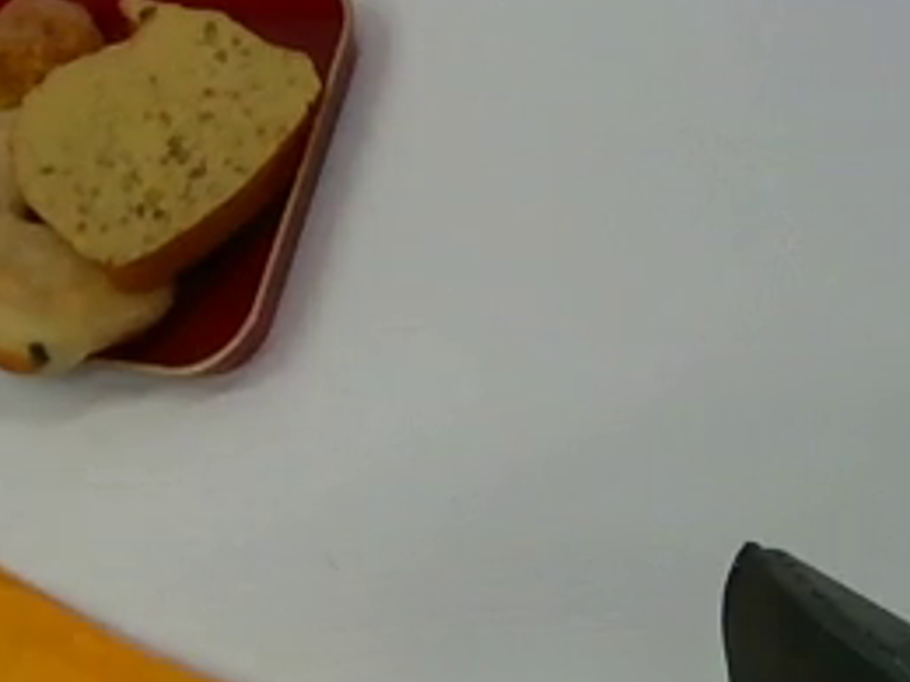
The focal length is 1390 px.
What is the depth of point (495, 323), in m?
0.45
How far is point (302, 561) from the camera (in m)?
0.45
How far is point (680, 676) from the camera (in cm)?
38.4
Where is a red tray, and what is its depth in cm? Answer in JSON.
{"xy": [215, 327], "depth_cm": 49.3}
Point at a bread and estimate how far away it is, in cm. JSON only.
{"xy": [162, 138], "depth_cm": 48.8}
